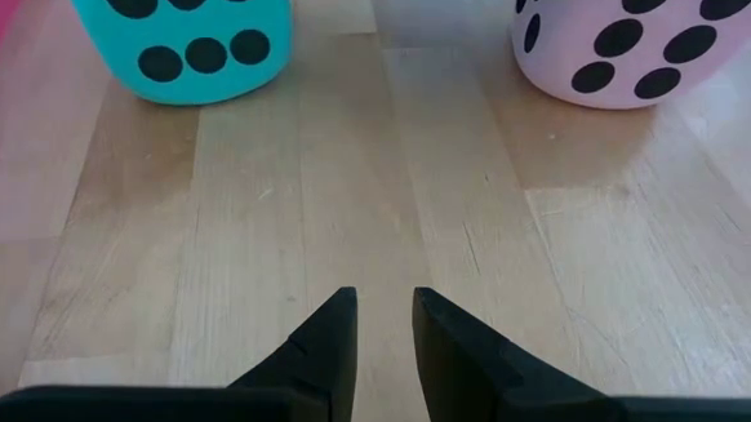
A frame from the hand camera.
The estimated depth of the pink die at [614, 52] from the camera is 17.2 centimetres.
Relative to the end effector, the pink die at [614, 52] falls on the right.
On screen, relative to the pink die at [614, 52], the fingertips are lower.
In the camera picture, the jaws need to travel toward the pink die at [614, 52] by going up.
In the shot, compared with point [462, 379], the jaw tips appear higher.
